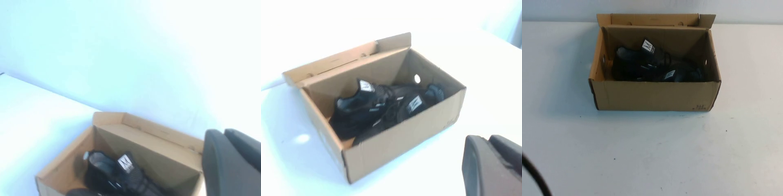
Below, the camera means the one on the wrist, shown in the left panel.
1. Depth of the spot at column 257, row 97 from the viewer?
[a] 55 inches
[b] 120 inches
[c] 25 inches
[c] 25 inches
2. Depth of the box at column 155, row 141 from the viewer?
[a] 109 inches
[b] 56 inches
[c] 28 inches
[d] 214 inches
[c] 28 inches
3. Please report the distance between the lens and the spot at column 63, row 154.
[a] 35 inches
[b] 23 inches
[b] 23 inches
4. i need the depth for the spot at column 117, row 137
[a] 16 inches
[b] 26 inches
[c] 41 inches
[b] 26 inches
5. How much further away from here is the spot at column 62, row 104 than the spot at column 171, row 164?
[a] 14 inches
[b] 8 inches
[a] 14 inches
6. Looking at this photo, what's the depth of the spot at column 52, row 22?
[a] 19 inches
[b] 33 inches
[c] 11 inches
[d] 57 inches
[b] 33 inches
